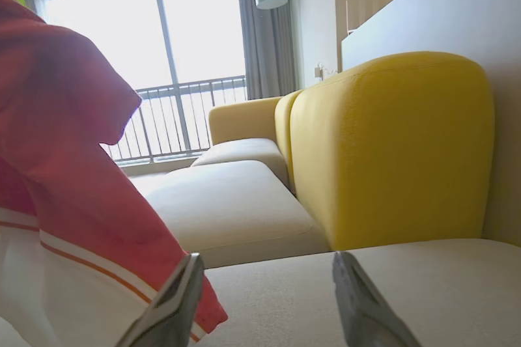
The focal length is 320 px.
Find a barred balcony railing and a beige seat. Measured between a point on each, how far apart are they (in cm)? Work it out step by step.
Barred balcony railing: pixel (168, 131), depth ≈ 345.8 cm
Beige seat: pixel (234, 217), depth ≈ 81.4 cm
Difference across the image ≈ 125.8 cm
Depth difference = 345.8 − 81.4 = 264.4 cm
Distance = √(difference across the image² + depth difference²) = √(125.8² + 264.4²) = 292.8 cm
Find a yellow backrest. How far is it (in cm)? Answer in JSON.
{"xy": [394, 120], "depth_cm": 58.2}
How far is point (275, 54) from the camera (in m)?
3.106
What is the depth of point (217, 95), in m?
3.357
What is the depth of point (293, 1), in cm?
277.1
